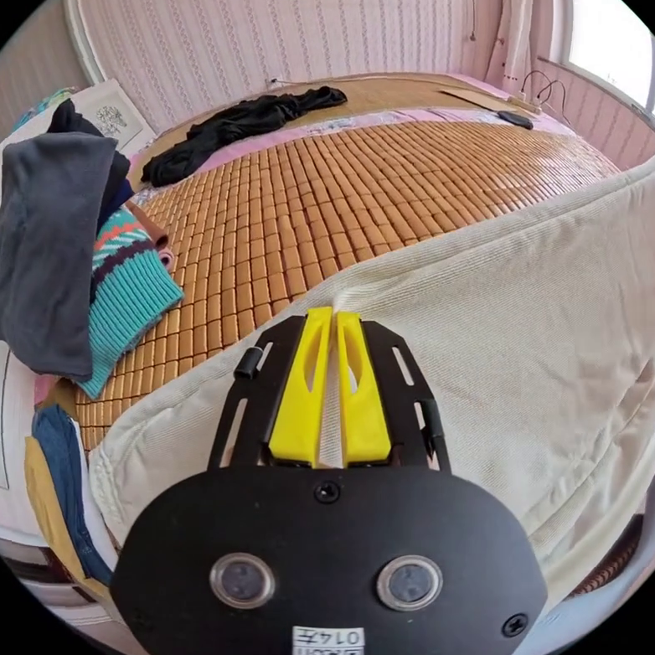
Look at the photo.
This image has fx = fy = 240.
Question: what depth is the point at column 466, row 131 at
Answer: Roughly 48.1 centimeters.

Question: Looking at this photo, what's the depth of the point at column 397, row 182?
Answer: Somewhere near 38.6 centimeters.

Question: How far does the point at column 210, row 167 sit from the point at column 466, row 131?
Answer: The distance is about 78.3 centimeters.

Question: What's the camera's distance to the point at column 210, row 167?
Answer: It's roughly 53.0 centimeters from the lens.

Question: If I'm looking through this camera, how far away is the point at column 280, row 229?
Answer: Close to 36.5 centimeters.

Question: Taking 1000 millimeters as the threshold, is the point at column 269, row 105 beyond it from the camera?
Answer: no

